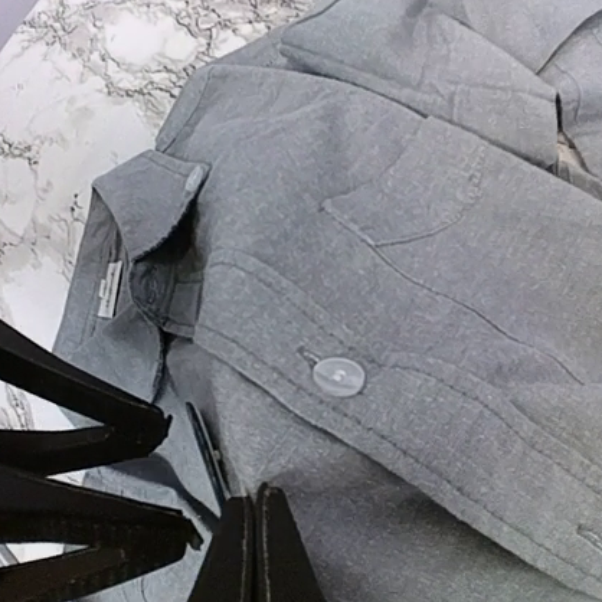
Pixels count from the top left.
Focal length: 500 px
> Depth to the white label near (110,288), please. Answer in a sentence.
It's 0.261m away.
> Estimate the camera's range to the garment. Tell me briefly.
Approximately 0.178m.
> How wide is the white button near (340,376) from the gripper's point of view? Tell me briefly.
Maybe 0.016m.
